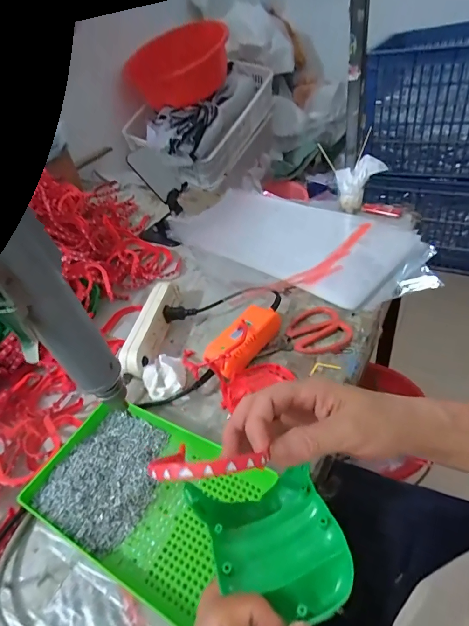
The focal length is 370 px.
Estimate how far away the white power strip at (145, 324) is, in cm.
57.6
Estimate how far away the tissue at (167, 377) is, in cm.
50.6
